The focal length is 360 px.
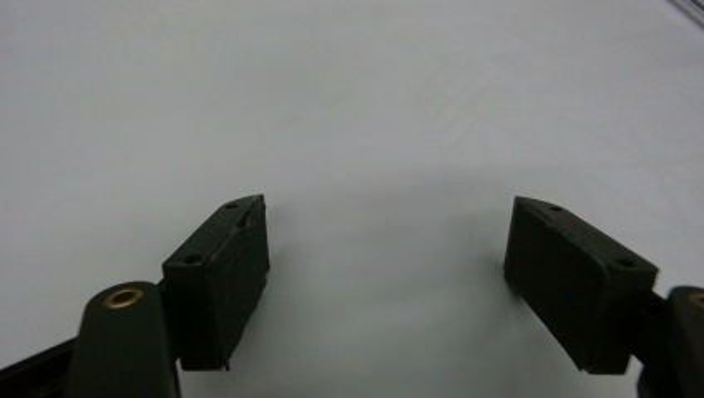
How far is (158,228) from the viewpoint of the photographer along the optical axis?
0.120 metres

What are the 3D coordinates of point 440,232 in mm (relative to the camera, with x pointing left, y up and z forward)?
(-29, -11, 117)

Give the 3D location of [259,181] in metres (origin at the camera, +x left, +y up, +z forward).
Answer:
(0.033, 0.006, 0.128)

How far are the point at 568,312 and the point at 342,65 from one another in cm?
12.7

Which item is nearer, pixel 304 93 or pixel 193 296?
pixel 193 296

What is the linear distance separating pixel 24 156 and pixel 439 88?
0.539 feet

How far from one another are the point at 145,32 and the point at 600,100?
20.5 centimetres

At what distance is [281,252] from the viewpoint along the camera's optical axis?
0.377 ft

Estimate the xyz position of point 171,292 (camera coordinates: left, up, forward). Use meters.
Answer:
(0.032, -0.017, 0.064)

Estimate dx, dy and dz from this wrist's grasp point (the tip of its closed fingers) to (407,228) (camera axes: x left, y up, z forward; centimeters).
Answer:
(-0.9, -0.2, 0.5)

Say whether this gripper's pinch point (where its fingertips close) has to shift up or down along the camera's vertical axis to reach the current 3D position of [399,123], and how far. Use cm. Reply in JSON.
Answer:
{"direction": "up", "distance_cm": 3.7}

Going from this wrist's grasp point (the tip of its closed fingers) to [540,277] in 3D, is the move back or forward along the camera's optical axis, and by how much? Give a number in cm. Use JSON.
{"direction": "back", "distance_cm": 3.5}

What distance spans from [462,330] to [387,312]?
22 mm

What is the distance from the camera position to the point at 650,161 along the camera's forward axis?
12.8 cm

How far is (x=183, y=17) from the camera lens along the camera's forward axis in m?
0.177

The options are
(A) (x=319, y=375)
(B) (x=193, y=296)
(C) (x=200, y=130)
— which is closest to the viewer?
(B) (x=193, y=296)

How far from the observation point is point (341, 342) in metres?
0.101

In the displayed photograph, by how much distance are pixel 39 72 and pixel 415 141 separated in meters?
0.169

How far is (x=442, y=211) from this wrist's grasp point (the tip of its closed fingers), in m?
0.022

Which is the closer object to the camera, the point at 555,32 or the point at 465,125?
the point at 465,125

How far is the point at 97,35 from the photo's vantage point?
0.171 meters

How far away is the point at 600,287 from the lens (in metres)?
0.061

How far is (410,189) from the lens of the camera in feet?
0.410

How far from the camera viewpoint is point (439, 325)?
103mm

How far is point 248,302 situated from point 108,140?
0.103 metres

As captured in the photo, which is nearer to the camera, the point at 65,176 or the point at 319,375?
the point at 319,375

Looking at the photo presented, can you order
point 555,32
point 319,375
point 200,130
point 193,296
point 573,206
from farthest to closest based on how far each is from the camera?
point 555,32 > point 200,130 > point 573,206 > point 319,375 > point 193,296
